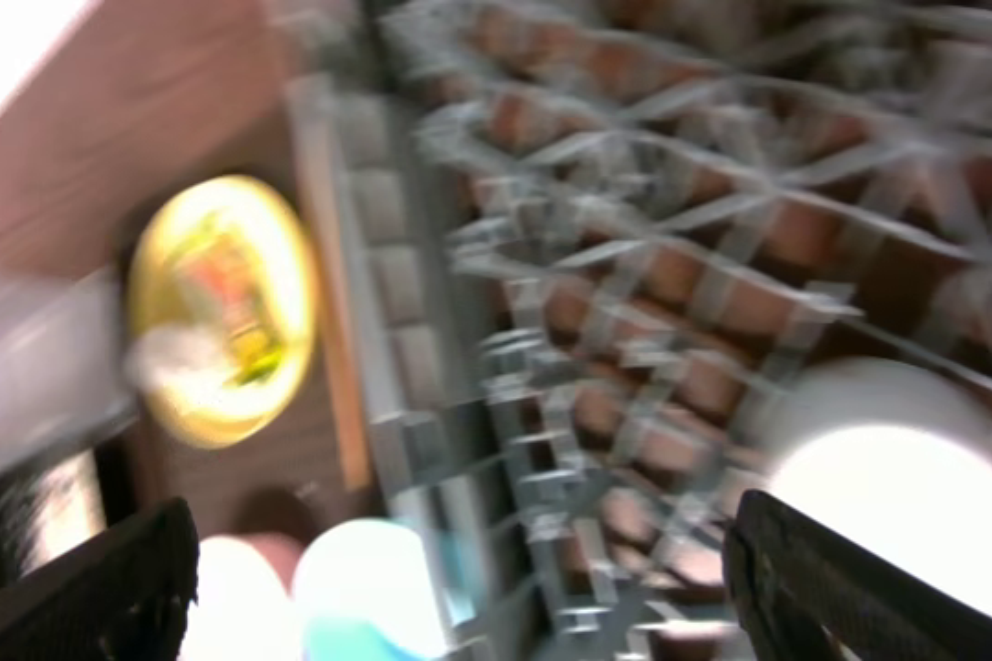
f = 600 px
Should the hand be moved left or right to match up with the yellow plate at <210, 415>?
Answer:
left
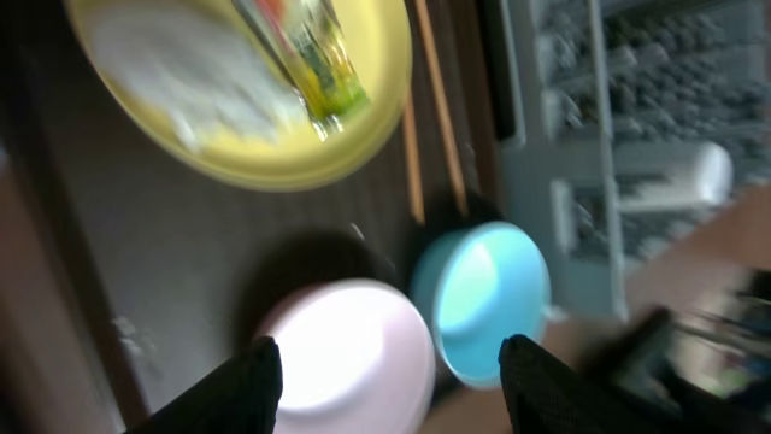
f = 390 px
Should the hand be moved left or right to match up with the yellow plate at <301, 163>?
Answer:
left
